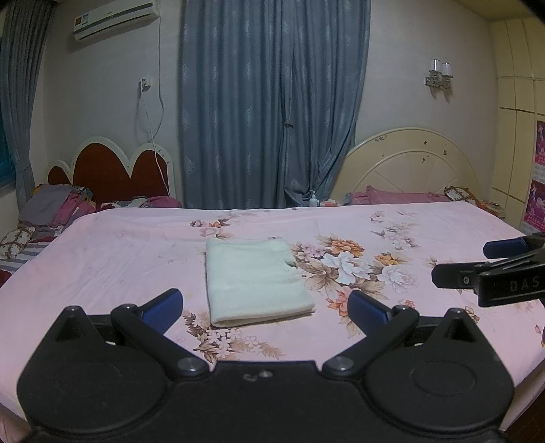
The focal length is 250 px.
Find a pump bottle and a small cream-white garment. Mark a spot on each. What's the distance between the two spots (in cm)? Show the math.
Pump bottle: at (312, 199), depth ≈ 187.0 cm
Small cream-white garment: at (256, 281), depth ≈ 45.4 cm
Difference across the image ≈ 49.4 cm
Depth difference = 187.0 - 45.4 = 141.6 cm
Straight-line distance = √(difference across the image² + depth difference²) = √(49.4² + 141.6²) = 150.0 cm
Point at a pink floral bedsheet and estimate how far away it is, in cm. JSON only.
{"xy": [119, 259], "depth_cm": 55.8}
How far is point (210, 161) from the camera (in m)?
1.827
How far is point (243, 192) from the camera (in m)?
1.956
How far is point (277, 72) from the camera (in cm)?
158.2
